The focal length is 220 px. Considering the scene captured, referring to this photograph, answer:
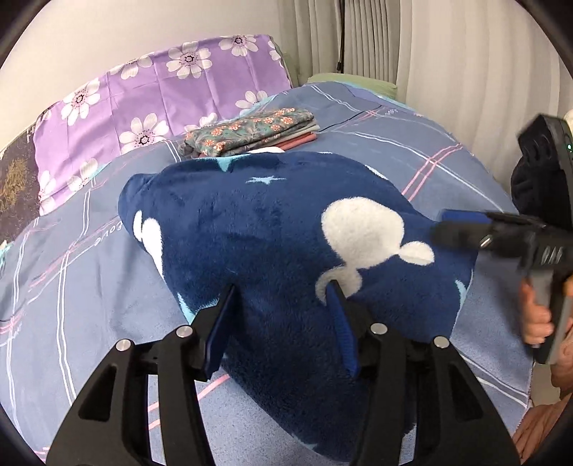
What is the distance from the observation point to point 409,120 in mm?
543

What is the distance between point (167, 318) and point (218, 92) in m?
1.091

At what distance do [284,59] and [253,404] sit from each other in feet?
5.072

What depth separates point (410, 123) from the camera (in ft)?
1.690

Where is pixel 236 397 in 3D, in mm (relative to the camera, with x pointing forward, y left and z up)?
(122, 34, -115)

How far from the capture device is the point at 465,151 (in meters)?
0.408

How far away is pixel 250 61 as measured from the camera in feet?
3.117

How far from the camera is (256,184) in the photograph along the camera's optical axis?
0.513ft

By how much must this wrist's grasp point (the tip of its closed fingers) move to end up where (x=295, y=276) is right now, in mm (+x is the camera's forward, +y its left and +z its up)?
(-16, -6, 12)

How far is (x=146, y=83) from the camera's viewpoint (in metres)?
0.705

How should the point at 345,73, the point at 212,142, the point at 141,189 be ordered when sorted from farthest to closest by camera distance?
the point at 345,73, the point at 212,142, the point at 141,189

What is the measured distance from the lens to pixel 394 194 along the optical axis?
16.5 centimetres

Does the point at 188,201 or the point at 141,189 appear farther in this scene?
the point at 141,189

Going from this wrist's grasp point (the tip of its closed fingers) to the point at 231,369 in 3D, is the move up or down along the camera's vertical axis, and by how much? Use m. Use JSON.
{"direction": "down", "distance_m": 0.039}

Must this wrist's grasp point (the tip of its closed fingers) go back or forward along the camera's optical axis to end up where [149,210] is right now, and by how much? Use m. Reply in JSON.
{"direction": "forward", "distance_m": 0.040}

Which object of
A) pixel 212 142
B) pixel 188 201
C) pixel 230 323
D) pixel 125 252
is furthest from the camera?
pixel 212 142

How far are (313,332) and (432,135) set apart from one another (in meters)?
0.585

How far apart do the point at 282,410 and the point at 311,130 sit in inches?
17.56

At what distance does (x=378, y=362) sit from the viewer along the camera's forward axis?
0.202 feet

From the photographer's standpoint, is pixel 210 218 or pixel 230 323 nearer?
pixel 230 323

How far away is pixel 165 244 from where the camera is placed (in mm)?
147

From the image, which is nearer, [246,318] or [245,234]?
[246,318]

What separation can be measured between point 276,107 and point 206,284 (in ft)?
2.553

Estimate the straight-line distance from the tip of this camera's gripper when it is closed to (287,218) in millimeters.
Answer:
44

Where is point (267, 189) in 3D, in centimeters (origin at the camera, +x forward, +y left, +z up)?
(15.1, 1.1, 3.1)

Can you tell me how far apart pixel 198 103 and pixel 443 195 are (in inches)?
41.15

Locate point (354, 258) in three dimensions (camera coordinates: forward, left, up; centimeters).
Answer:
(12.3, -4.0, -1.5)
